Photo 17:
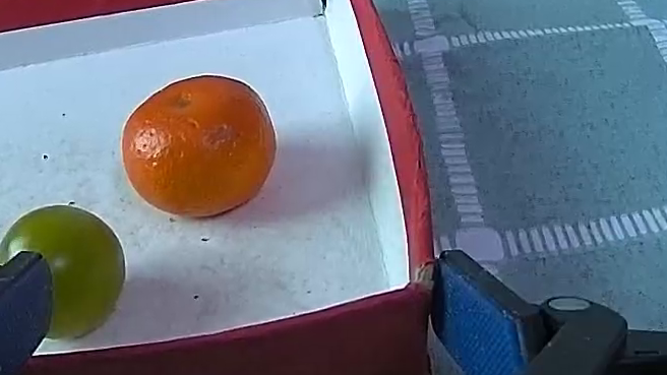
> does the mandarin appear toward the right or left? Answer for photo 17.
left
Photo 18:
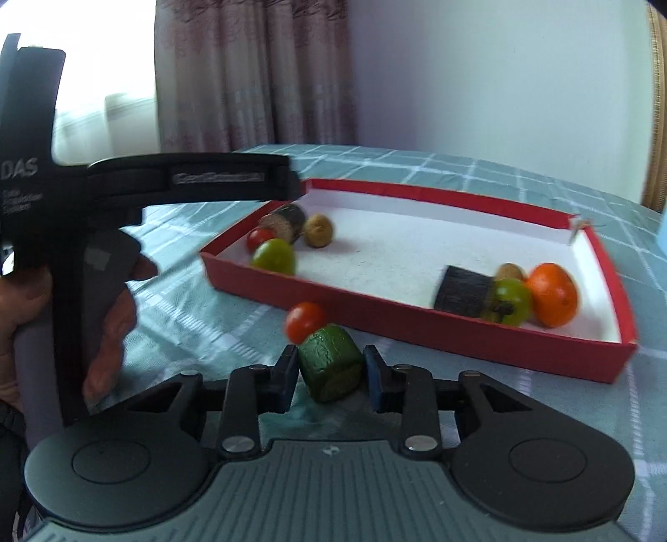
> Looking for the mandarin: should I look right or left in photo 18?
right
